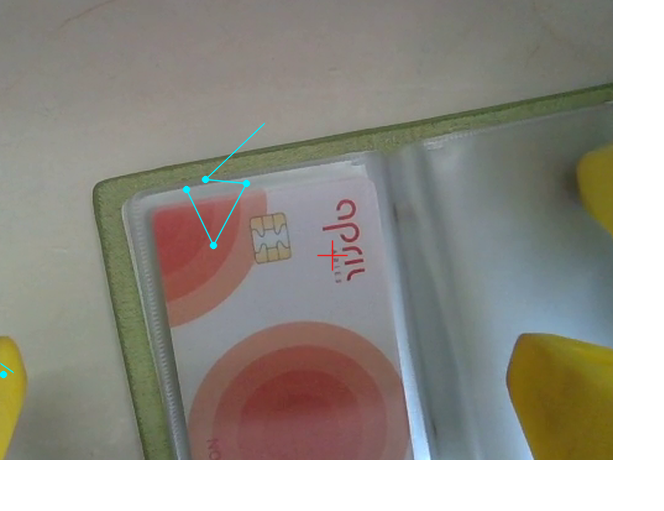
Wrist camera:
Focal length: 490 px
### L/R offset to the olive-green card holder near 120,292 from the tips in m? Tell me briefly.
Just about 0.036 metres to the left.

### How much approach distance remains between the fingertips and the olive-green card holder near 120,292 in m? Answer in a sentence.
The olive-green card holder near 120,292 is 0.029 metres ahead.

